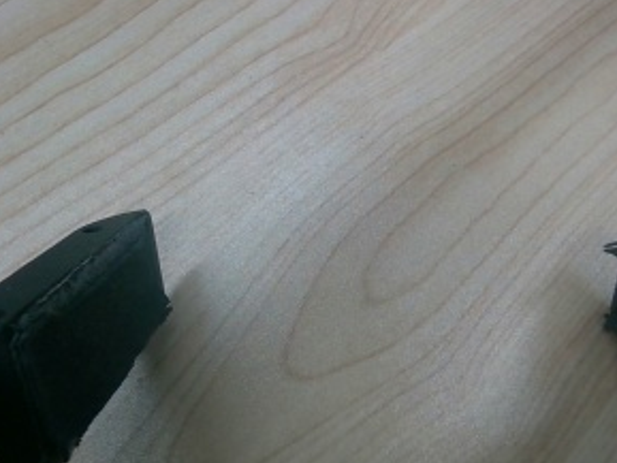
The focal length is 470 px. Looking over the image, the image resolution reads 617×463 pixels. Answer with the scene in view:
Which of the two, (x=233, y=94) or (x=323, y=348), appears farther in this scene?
(x=233, y=94)

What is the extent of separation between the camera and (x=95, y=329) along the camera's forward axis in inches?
2.74

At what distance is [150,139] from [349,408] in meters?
0.08

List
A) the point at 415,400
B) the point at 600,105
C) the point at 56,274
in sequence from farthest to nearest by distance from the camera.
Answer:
the point at 600,105 → the point at 415,400 → the point at 56,274

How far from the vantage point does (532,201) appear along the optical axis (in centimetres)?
10.1

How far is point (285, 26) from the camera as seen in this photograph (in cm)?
12.8

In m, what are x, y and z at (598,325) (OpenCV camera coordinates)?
(0.060, 0.019, 0.089)

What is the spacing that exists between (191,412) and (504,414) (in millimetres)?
60

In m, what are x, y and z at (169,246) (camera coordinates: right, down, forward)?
(-0.030, 0.003, 0.105)

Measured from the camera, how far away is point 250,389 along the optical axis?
0.09m

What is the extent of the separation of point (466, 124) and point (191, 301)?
76 millimetres

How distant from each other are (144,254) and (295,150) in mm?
46

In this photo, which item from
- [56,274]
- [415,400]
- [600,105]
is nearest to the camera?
[56,274]

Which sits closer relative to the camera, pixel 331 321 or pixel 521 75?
pixel 331 321

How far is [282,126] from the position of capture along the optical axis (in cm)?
11.5

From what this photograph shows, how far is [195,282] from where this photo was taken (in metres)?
0.10

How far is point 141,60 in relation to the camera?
0.13 meters

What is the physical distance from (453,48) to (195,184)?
0.07 metres

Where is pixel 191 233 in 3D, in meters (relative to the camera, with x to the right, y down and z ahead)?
(-0.026, 0.001, 0.105)

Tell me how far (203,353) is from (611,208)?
95 millimetres

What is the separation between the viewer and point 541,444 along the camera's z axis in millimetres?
81

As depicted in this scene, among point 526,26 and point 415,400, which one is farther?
point 526,26

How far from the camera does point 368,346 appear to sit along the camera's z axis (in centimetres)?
9.2
